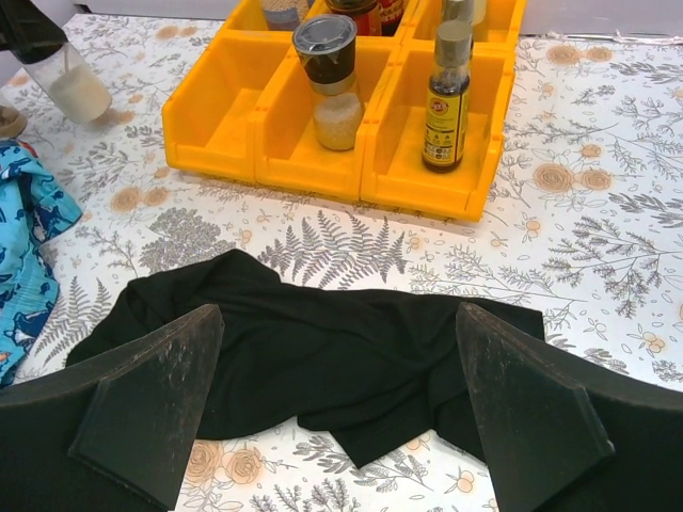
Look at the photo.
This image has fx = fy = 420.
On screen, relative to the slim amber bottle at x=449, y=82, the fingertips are lower.
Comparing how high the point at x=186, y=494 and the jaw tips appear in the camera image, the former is lower.
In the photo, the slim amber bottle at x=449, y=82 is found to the right of the gripper.
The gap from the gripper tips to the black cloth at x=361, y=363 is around 8 inches.
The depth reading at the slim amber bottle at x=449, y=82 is 14 inches.
